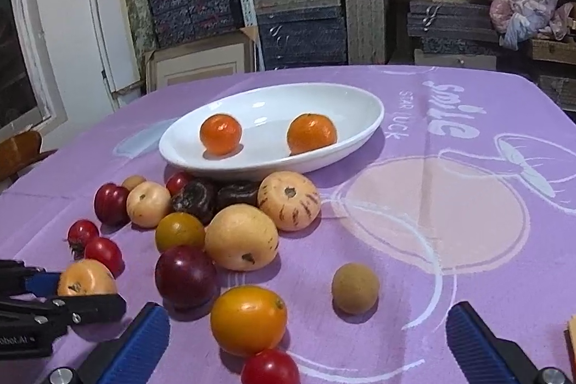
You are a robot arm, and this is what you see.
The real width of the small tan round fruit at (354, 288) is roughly 28 mm.
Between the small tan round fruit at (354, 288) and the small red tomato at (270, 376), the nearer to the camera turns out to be the small red tomato.
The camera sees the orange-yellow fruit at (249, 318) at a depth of 155 mm.
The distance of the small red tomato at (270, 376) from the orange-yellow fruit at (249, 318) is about 30 mm.
